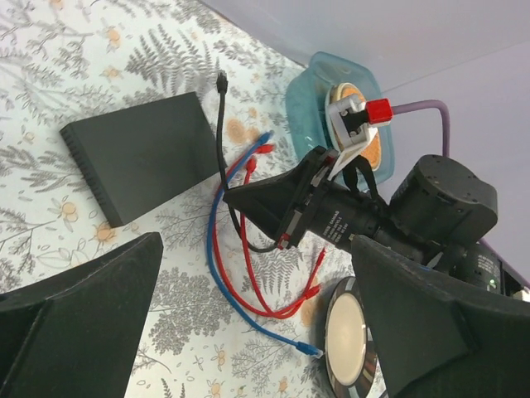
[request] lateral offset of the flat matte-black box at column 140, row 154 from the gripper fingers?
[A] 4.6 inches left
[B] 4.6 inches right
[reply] [A] 4.6 inches left
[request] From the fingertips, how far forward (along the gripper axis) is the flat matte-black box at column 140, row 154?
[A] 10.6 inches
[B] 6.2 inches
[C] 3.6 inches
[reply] [B] 6.2 inches
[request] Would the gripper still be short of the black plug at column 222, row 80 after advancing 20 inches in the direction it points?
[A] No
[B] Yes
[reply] [A] No
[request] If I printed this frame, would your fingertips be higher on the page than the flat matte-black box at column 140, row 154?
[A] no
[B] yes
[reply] [A] no
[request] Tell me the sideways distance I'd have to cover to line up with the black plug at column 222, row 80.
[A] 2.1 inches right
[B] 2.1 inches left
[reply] [B] 2.1 inches left
